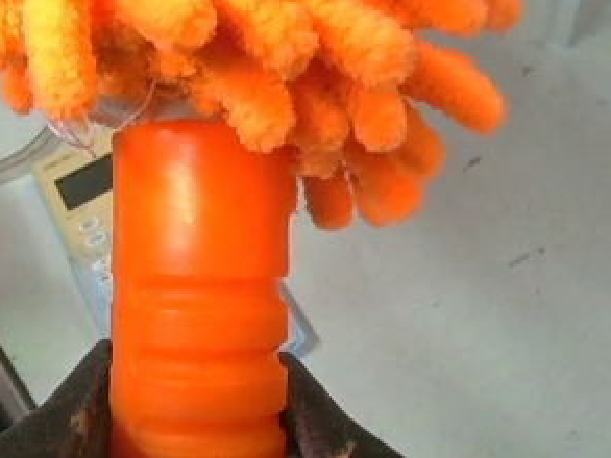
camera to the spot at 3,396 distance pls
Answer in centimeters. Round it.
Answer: 37 cm.
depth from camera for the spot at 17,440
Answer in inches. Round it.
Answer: 4 in.
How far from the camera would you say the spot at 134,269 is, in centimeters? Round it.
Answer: 10 cm.
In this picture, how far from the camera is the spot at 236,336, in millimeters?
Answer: 103 mm.
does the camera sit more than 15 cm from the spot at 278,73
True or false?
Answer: False.
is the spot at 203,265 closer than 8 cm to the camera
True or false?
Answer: False.
